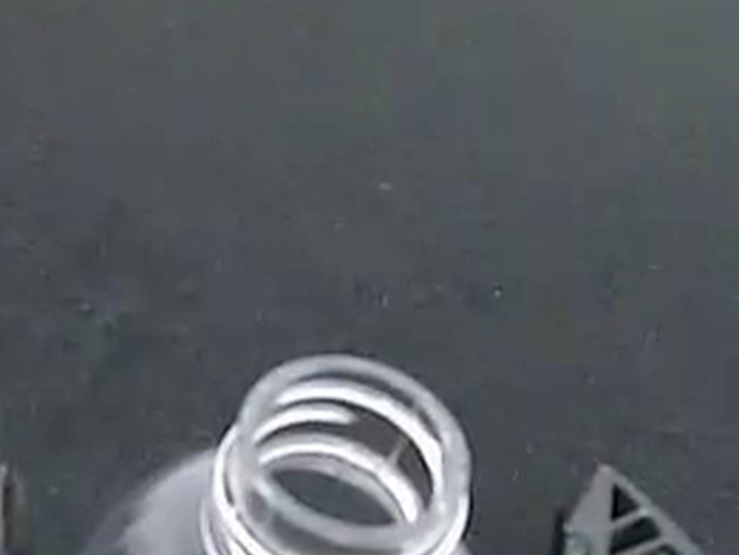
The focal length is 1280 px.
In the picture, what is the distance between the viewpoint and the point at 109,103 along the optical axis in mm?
290

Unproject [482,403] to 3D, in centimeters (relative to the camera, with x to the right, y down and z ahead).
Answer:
(2.1, 2.4, 25.2)

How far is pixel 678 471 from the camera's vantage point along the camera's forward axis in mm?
252

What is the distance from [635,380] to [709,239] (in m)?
0.052

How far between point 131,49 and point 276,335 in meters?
0.094

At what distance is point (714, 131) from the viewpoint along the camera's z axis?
1.096ft

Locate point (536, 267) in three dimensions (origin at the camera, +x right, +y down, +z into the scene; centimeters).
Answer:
(3.5, -0.2, 28.3)

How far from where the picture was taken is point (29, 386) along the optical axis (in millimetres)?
227

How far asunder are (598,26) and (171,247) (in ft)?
0.490

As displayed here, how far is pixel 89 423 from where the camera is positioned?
0.225 m

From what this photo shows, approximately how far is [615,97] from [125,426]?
165mm

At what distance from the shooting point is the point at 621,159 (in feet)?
1.041

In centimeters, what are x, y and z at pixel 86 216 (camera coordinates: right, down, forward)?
(-5.8, -1.3, 26.2)

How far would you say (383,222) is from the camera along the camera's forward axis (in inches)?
11.12

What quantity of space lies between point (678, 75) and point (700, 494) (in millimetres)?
135

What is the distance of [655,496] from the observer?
0.807 feet

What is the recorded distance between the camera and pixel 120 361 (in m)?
0.237
